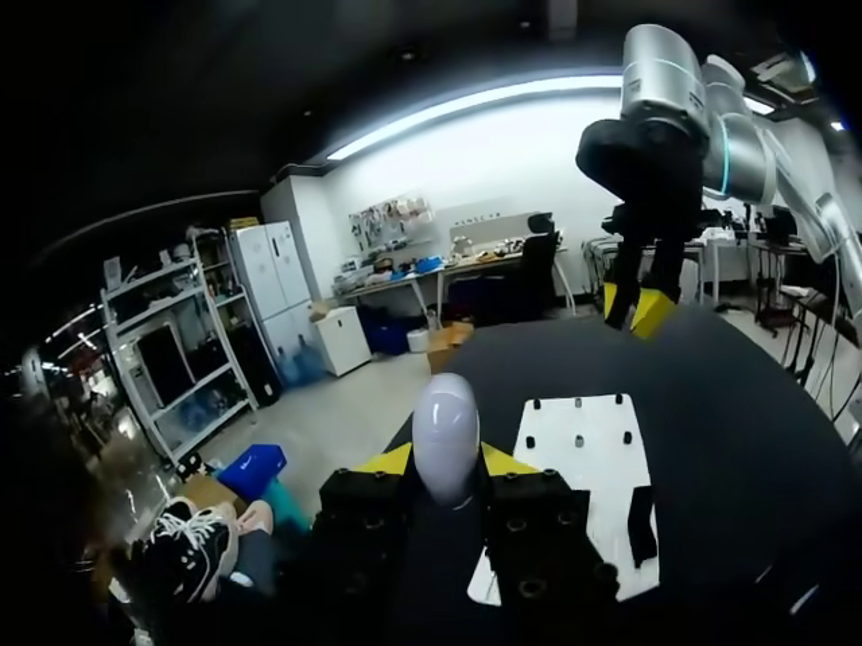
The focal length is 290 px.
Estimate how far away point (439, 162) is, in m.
2.851
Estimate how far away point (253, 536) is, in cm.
35.1
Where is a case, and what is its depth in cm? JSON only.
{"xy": [446, 427], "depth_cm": 8.7}
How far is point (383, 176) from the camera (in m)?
3.106
